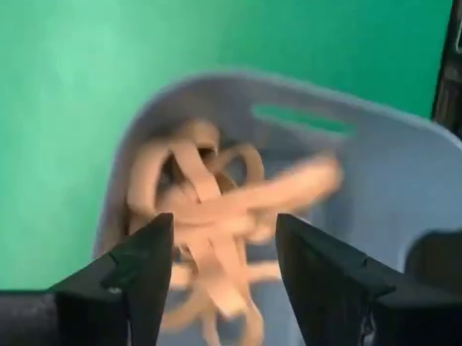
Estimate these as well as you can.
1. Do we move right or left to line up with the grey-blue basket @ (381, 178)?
right
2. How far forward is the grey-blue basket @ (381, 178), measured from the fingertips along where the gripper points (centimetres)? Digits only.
8.9
